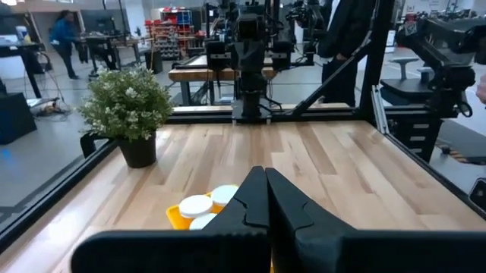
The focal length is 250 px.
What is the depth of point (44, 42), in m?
3.561
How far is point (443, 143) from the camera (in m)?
2.364
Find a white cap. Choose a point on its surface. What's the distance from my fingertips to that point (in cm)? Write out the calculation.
Where the fingertips would meet: pixel (267, 181), depth ≈ 11.0 cm
White cap: pixel (196, 205), depth ≈ 32.2 cm
Forward = object depth - fingertip depth = 32.2 - 11.0 = 21.2 cm
Right of the fingertips ≈ -7.3 cm
Down from the fingertips ≈ 6.8 cm
Distance = √(forward² + right² + down²) = √(21.2² + (-7.3)² + 6.8²) = 23.4 cm
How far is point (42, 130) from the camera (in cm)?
295.1
